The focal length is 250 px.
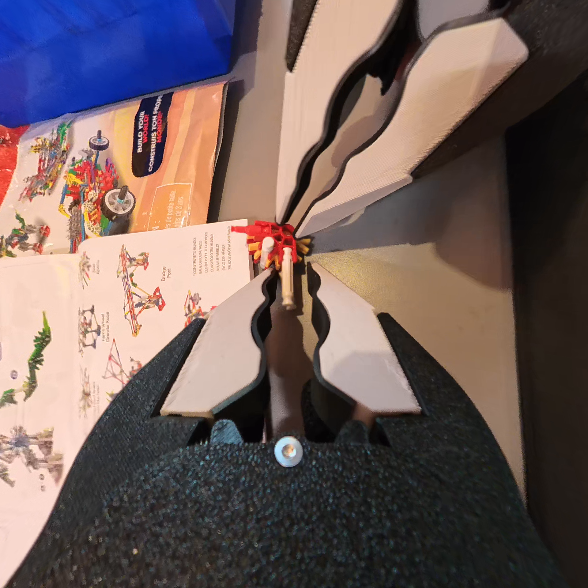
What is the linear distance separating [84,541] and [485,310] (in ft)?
0.53

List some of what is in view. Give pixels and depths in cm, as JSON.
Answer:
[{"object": "short red rod", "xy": [246, 229], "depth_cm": 14.7}, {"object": "printed toy bag", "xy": [127, 159], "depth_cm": 19.7}, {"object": "white instruction sheet", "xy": [127, 302], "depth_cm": 16.3}, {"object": "red snowflake-shaped connector", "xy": [281, 240], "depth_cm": 14.1}, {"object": "yellow connector", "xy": [304, 247], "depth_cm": 14.8}, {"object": "blue plastic bin", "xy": [111, 47], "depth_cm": 17.8}]

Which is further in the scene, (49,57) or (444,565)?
(49,57)

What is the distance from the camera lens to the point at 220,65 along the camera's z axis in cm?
18.9

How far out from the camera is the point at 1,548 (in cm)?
17.5

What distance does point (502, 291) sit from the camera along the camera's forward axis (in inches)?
4.93

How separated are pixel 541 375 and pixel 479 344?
0.02 m

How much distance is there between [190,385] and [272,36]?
10.14 inches

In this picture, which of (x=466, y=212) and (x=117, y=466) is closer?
(x=117, y=466)

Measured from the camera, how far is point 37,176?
0.23m

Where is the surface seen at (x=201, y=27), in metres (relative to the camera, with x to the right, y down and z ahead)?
(-0.061, -0.176, 0.163)

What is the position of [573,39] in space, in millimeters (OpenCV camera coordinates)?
(73, -67, 65)

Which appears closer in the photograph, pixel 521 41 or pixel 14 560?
pixel 521 41

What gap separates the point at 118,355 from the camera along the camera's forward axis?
160mm

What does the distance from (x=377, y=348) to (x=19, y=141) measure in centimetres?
39.2

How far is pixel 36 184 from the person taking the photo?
0.23 meters

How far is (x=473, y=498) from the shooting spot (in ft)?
0.16

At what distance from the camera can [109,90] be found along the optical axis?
21.5 cm
